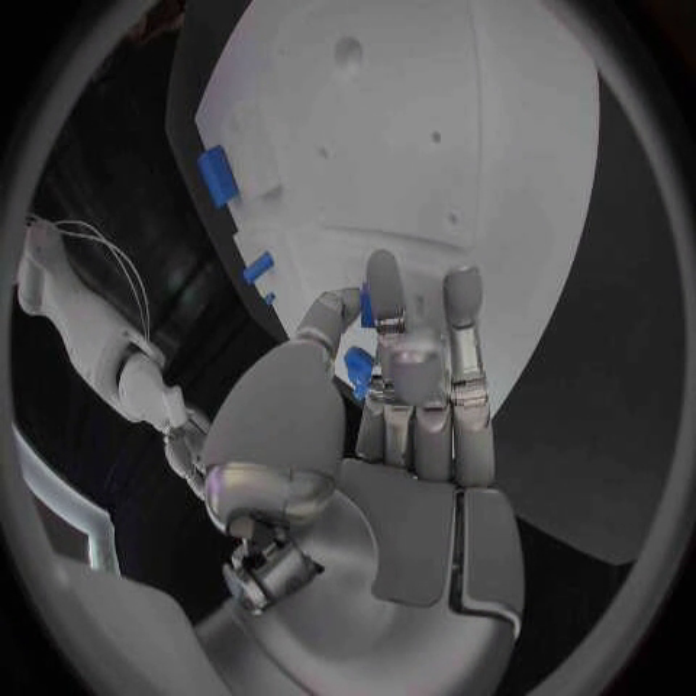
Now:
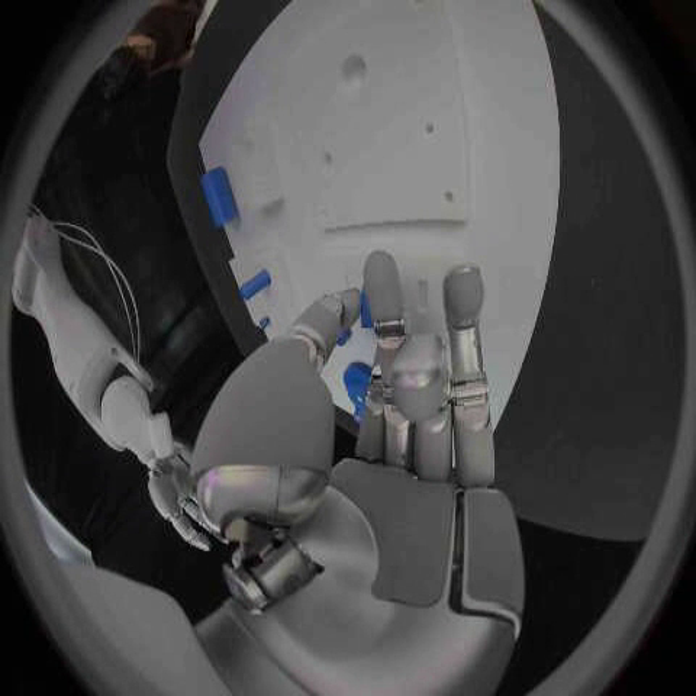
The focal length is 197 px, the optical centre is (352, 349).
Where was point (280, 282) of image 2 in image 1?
[283, 265]
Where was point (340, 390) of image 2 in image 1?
[340, 369]
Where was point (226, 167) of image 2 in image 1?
[225, 146]
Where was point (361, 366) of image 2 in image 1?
[361, 352]
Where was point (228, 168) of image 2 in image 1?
[226, 148]
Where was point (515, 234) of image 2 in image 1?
[523, 267]
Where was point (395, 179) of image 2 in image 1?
[395, 187]
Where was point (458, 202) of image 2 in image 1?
[463, 225]
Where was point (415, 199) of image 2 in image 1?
[416, 212]
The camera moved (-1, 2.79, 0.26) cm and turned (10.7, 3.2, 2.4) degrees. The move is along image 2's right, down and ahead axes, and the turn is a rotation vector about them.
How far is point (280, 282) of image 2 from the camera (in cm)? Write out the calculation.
Same point in image 1: (283, 265)
Lens distortion: too large to triangulate
Depth: about 21.4 cm
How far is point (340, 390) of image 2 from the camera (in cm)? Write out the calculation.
Same point in image 1: (340, 369)
Lens distortion: too large to triangulate
Depth: about 27.3 cm
